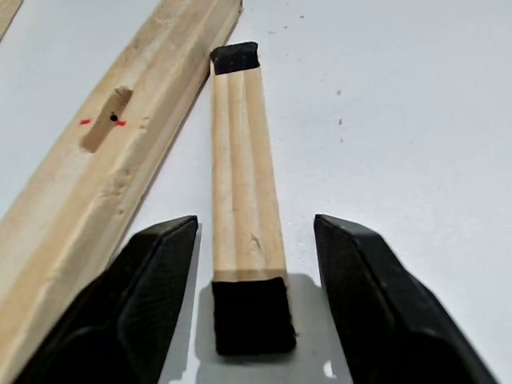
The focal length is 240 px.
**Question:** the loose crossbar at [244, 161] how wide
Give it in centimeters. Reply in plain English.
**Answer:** Side to side, the width of the loose crossbar at [244, 161] is about 2.5 cm.

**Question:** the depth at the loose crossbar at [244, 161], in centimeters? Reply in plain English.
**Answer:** The loose crossbar at [244, 161] sits 10.0 cm from the camera.

